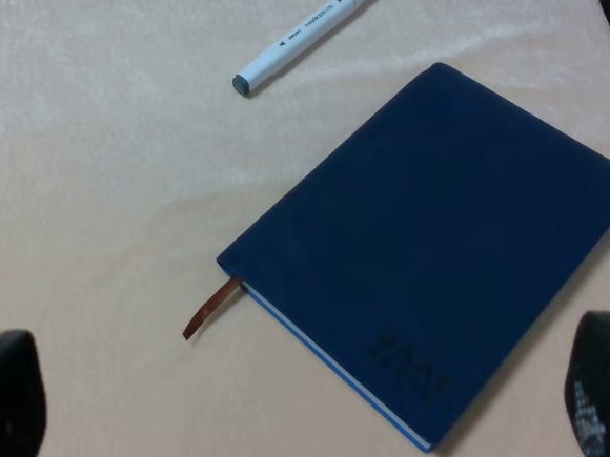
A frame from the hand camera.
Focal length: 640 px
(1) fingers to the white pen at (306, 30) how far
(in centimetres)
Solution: 36.3 cm.
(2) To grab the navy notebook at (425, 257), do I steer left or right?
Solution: Right.
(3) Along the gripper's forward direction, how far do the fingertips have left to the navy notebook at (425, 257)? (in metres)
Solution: 0.219 m.
